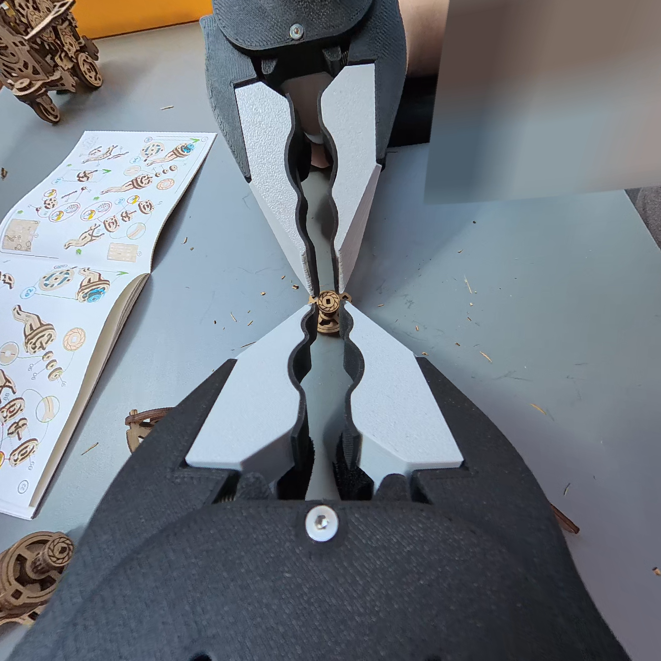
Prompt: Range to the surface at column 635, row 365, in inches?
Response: Estimated at 5.8in.

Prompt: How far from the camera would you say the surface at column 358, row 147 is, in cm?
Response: Looks like 13.0cm.

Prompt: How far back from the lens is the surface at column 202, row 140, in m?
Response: 0.253m.

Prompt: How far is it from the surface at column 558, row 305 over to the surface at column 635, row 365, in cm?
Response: Approximately 4.5cm.

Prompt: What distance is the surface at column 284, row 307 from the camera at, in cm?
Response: Somewhere near 18.0cm.

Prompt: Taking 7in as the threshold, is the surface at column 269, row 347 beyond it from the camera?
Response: No.

